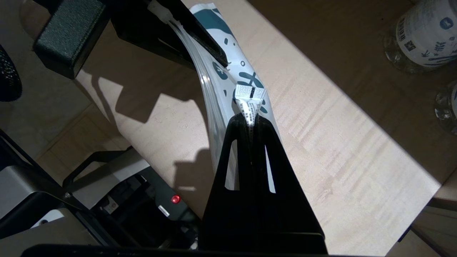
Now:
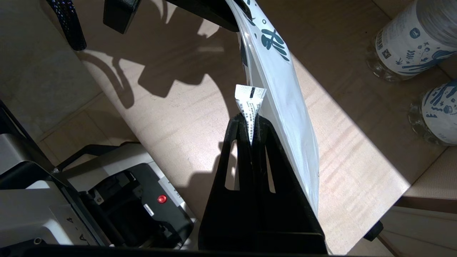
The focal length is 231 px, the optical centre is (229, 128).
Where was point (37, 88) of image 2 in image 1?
[35, 97]
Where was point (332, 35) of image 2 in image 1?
[345, 27]
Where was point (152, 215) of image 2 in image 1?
[168, 215]
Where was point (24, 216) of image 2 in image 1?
out of view
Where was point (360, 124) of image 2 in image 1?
[382, 124]
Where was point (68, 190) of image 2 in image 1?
[82, 214]
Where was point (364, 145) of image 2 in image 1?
[388, 147]
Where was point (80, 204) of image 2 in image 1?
[97, 227]
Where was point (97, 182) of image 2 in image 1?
[109, 189]
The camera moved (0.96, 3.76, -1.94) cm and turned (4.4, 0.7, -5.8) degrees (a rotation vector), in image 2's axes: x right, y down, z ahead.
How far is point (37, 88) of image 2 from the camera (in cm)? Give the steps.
Same point in image 1: (35, 97)
Lens distortion: small
Corrected for the turn = (35, 97) rotated by (-4.4, -0.7, 5.8) degrees = (35, 95)
Disparity in y = 95 − 88 = 7 px, too small to triangulate
Estimated depth ≈ 105.1 cm
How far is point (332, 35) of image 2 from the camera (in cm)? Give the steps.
Same point in image 1: (345, 27)
Lens distortion: small
Corrected for the turn = (345, 27) rotated by (-4.4, -0.7, 5.8) degrees = (347, 60)
Disparity in y = 60 − 35 = 25 px
Pixels from centre = 60 − 128 = -68 px
Depth = (focal length × move down − pixels from centre × move ahead) ÷ disparity = (231 × 3.76 − (-68) × (-1.94)) ÷ 25 = (868.56 − 131.92) ÷ 25 = 736.64 ÷ 25 = 29.5 cm
